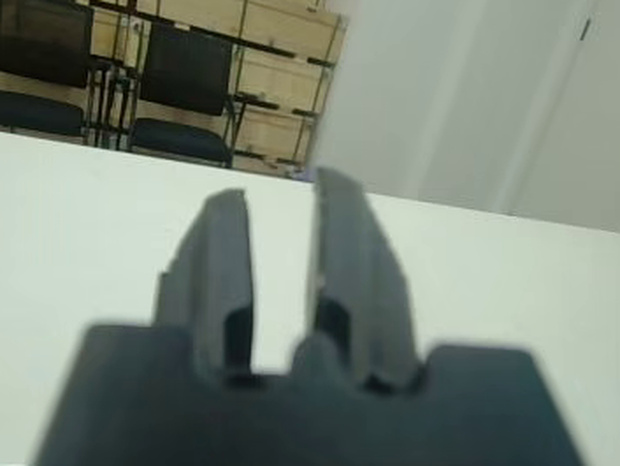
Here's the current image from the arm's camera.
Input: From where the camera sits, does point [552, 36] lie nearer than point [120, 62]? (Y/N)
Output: N.
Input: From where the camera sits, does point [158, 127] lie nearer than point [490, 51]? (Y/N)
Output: Y.
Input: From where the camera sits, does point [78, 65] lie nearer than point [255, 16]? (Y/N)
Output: Y.
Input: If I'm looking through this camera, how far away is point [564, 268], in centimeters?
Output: 63 cm.
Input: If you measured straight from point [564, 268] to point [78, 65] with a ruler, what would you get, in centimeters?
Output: 217 cm.
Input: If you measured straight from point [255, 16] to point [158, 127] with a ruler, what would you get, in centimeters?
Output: 77 cm.
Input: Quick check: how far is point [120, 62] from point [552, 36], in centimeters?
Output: 220 cm.
